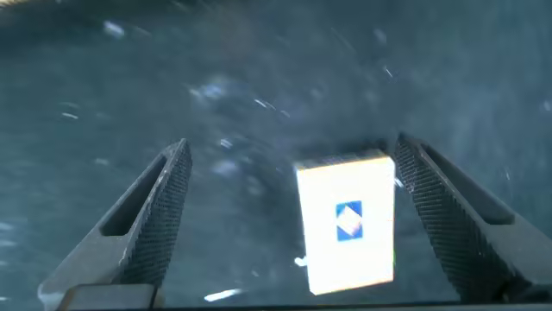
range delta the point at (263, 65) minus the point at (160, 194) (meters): 0.073
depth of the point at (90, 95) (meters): 0.160
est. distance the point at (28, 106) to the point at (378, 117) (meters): 0.211
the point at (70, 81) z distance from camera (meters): 0.156
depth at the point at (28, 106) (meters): 0.158
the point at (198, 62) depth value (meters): 0.161
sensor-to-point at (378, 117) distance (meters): 0.182
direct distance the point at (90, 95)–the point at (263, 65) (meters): 0.102
